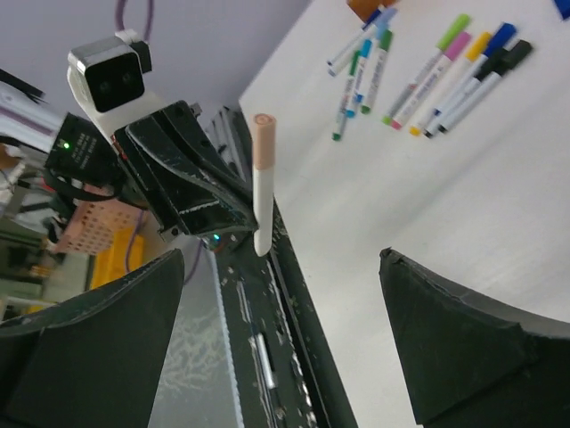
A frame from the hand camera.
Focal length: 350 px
lateral correction for the marker seen at (521, 51) ... Right
